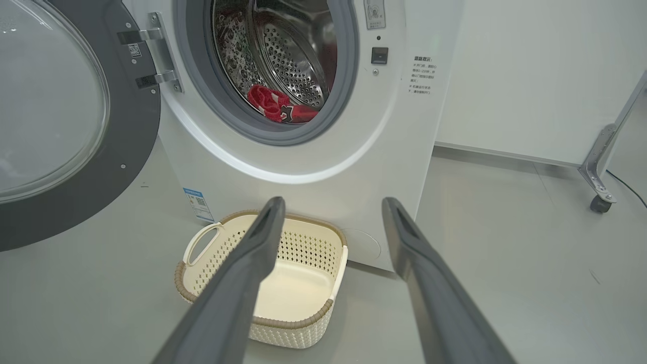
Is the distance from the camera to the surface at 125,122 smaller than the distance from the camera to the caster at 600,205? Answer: Yes.
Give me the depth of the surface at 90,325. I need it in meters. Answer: 0.460
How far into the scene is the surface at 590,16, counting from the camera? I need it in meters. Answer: 0.586
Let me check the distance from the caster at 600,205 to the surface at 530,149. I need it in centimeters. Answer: 24.6
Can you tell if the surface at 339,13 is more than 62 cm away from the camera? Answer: No.
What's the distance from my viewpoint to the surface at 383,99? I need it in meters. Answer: 0.342
